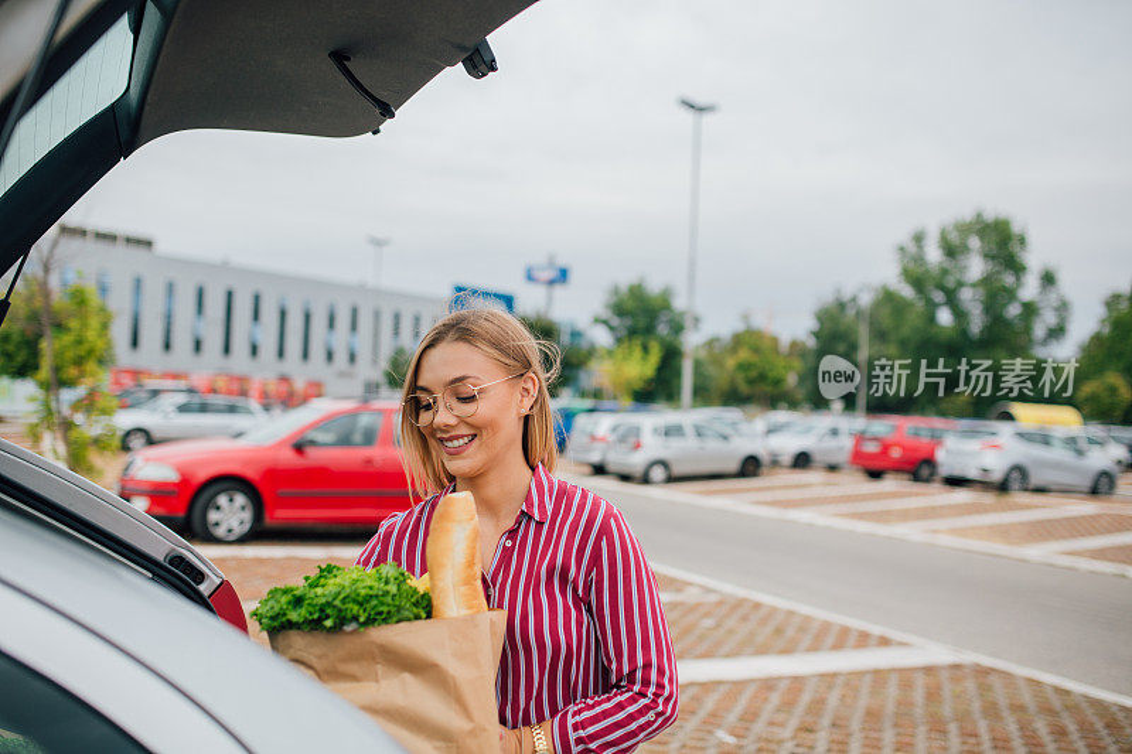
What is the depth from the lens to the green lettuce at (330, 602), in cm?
124.8
